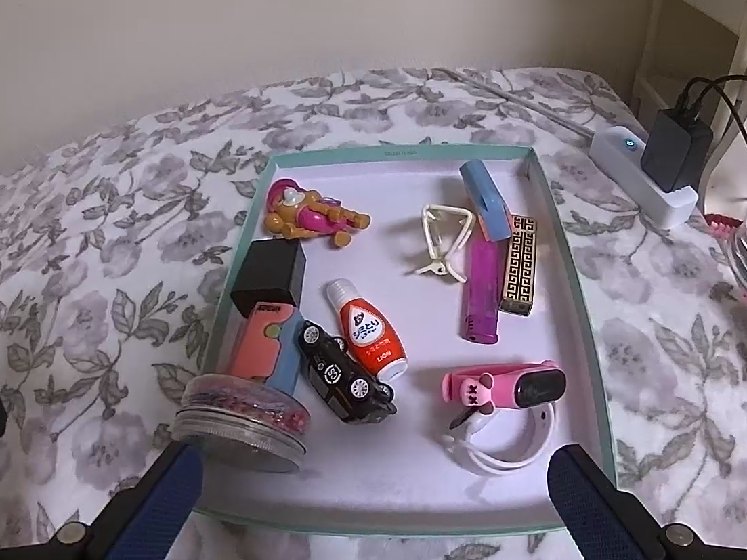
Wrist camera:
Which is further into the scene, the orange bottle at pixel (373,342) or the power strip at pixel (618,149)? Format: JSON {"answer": "power strip"}
